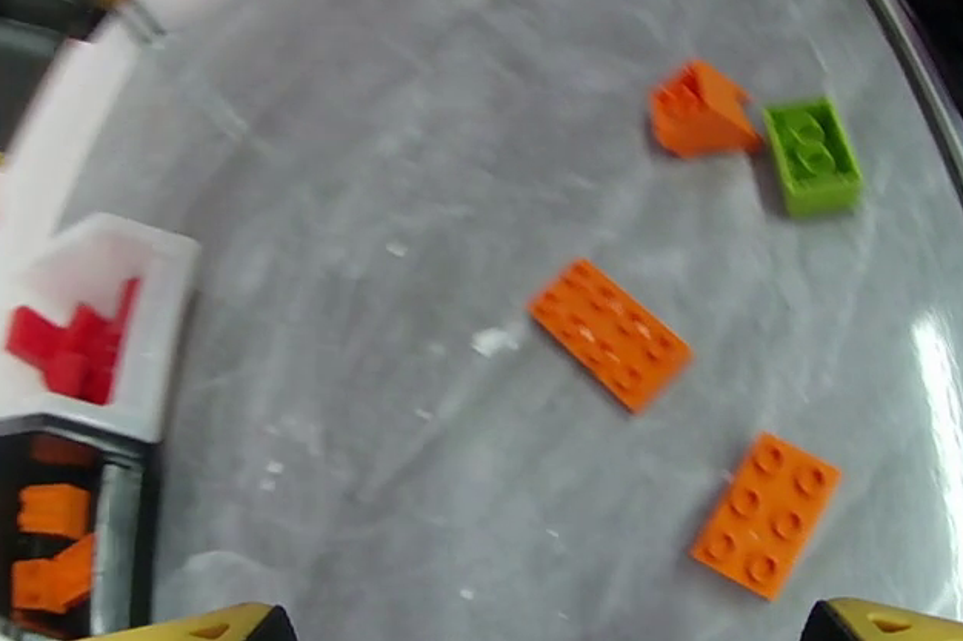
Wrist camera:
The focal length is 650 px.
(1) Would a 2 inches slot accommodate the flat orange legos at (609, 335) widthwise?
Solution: yes
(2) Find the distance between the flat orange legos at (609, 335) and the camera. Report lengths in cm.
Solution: 24.6 centimetres
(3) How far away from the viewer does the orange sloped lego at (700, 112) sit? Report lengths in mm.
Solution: 259 millimetres
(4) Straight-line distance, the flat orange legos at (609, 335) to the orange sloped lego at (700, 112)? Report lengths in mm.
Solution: 104 millimetres
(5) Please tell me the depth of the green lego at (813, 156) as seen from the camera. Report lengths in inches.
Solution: 9.5 inches
